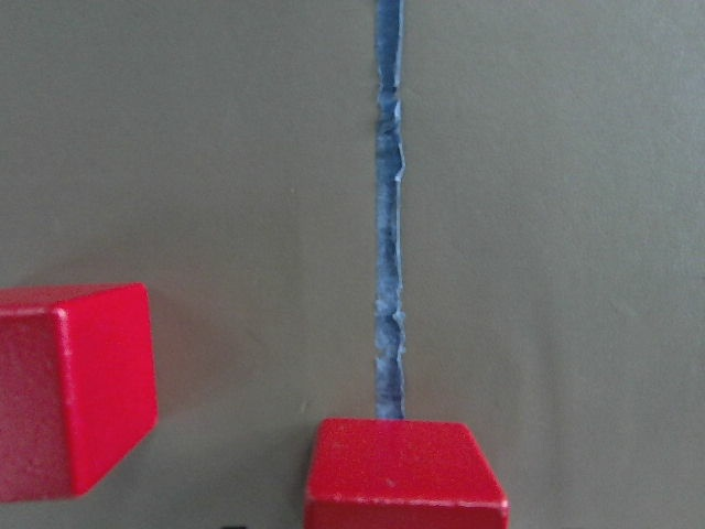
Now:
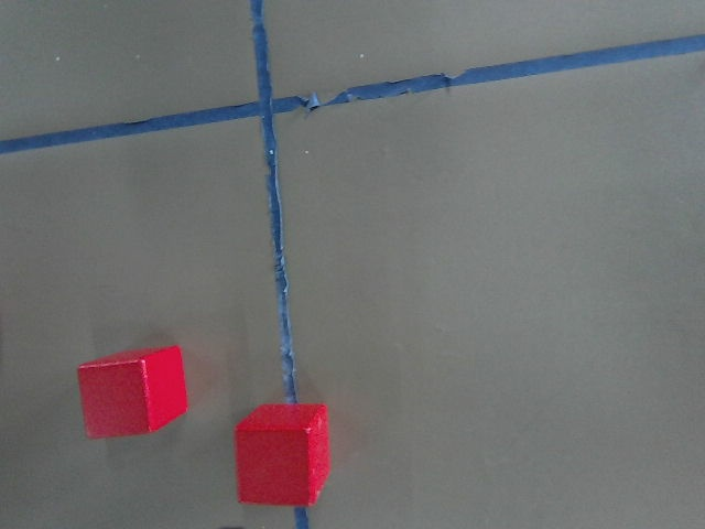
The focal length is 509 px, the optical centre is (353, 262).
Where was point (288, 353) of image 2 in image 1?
[391, 313]
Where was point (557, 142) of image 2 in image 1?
out of view
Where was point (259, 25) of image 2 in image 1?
out of view
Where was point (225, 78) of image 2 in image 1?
out of view
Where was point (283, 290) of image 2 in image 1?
[393, 178]
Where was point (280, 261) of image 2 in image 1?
[391, 113]
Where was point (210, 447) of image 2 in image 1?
[204, 503]
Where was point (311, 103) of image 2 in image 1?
out of view
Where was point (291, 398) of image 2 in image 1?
[390, 408]
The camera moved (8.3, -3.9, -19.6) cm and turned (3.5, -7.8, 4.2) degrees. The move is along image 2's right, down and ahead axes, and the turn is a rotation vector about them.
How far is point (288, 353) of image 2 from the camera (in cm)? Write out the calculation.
Same point in image 1: (391, 313)
Lens distortion: small
Corrected for the turn = (391, 313) rotated by (-3.5, 7.8, -4.2) degrees = (467, 340)
Shift in x = 467 − 288 = 179 px
Pixels from centre = 467 − 353 = 114 px
Depth = (focal length × move right − pixels from centre × move ahead) / shift = (509 × 8.3 − 114 × (-19.6)) / 179 = (4224.7 − (-2234.4)) / 179 = 6459.1 / 179 = 36.1 cm
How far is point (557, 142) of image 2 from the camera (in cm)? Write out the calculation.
Same point in image 1: out of view, so can't triangulate
Depth ≈ 33.0 cm
